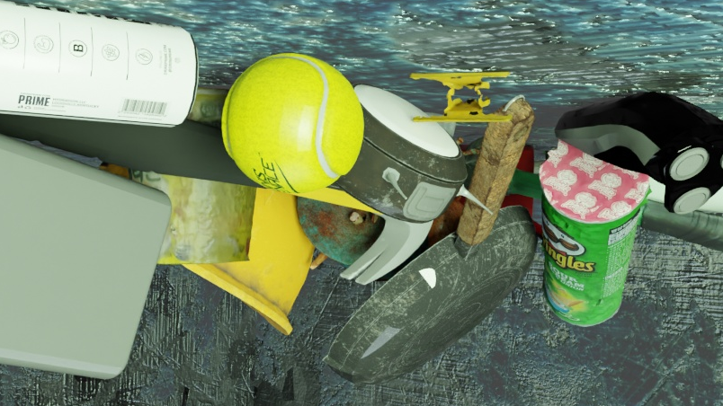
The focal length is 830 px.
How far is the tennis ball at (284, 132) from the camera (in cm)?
38.8
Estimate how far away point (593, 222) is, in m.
0.60
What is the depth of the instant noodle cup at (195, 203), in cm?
53.3
